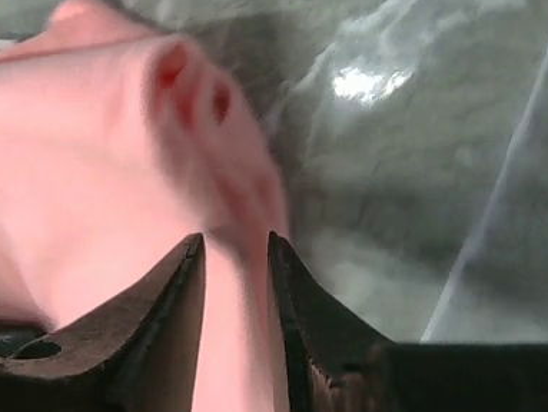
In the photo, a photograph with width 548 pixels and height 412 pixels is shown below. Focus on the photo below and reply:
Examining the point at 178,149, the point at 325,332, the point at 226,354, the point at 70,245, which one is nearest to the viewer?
the point at 325,332

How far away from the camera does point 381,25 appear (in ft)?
0.383

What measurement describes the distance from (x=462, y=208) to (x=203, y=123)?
2.49 inches

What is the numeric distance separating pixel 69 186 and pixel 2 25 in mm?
86

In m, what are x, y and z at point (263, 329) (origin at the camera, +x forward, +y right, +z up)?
(0.165, -0.003, -0.036)

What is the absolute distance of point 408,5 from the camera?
11.1 centimetres

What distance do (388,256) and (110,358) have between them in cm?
9.3

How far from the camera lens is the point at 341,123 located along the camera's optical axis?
13.6cm

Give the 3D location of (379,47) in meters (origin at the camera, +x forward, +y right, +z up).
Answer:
(0.120, 0.023, 0.034)

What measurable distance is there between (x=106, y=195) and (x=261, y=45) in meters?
0.068

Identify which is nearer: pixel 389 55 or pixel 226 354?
pixel 389 55

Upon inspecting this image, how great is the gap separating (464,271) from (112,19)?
11.9 centimetres

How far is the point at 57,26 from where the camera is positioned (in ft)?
0.557

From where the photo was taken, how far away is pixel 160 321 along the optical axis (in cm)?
9.4

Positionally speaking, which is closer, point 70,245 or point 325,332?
point 325,332

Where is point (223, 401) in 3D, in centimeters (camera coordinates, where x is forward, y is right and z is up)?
(19.6, -1.7, -6.7)

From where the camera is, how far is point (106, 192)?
168 millimetres

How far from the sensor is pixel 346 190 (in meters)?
0.146

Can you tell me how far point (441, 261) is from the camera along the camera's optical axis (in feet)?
0.454

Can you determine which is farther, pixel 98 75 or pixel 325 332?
pixel 98 75

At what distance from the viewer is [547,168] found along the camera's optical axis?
11.1 cm

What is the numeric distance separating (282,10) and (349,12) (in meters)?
0.018

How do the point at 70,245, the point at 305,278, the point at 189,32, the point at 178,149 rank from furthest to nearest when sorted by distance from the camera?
the point at 70,245 > the point at 189,32 > the point at 178,149 > the point at 305,278
